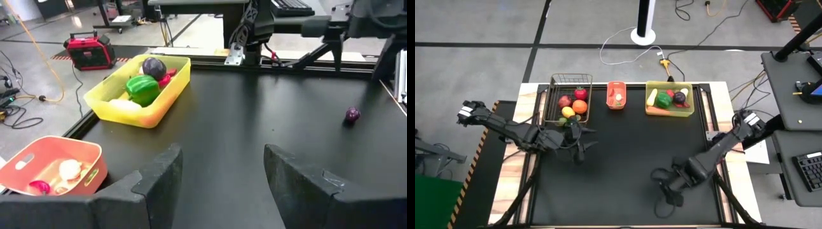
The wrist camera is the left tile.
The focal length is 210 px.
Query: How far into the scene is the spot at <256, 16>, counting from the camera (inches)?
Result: 21.7
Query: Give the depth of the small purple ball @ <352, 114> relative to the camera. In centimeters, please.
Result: 43.0
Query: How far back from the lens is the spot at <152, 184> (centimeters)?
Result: 6.4
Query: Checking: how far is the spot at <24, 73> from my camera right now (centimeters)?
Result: 279.0
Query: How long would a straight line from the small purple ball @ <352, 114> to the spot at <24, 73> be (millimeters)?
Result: 3698
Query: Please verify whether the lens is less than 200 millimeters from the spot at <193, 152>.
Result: no
